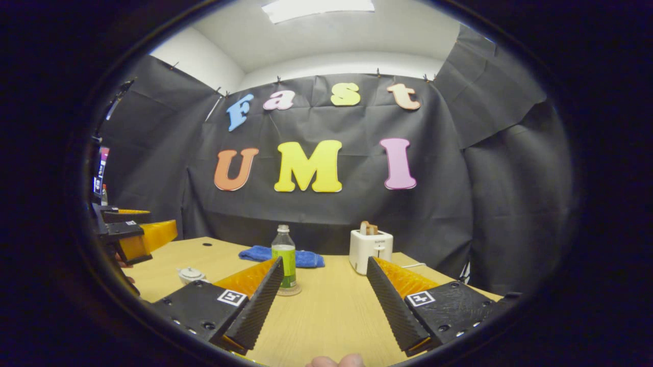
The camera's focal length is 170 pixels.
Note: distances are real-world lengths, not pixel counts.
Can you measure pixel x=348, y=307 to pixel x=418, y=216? approx 591 mm
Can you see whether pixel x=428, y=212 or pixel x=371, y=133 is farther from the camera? Pixel x=371, y=133, it's more distant.
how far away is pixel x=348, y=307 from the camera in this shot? It's 288 mm away.
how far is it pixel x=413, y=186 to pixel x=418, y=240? About 305 mm, straight-line.
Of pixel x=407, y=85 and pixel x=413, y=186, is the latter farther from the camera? no
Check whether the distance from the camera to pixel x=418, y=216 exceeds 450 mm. yes
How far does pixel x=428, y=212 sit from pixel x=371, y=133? Around 578 mm, point to point.
